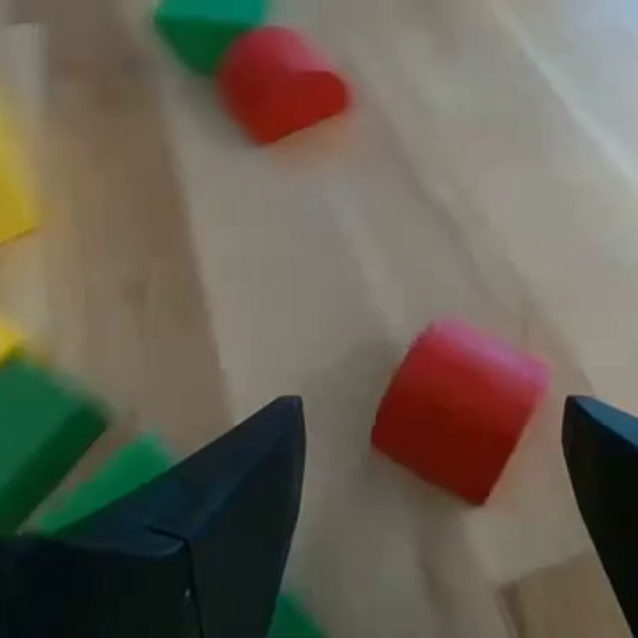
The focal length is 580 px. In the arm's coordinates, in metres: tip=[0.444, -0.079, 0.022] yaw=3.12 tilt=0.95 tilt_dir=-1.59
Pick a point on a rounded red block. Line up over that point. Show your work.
Rounded red block: at (459, 408)
Where the gripper would land: (435, 450)
Offset right in the image ≈ 0.005 m
Offset up in the image ≈ 0.007 m
Image right, in the arm's axes = (cos(yaw), sin(yaw)) = (cos(3.12), sin(3.12)) = (-1.000, 0.022)
Image up, in the arm's axes = (-sin(yaw), cos(yaw)) = (-0.022, -1.000)
Move = offset right × image right + offset up × image up = 0.005 × (-1.000, 0.022) + 0.007 × (-0.022, -1.000) = (-0.005, -0.007) m
Goal = tip + move = (0.444, -0.079) + (-0.005, -0.007) = (0.439, -0.086) m
Length of the move = √((-0.005)² + (-0.007)²) = 0.009 m
Already lined up (within 0.02 m)? 0.009 < 0.02, so yes
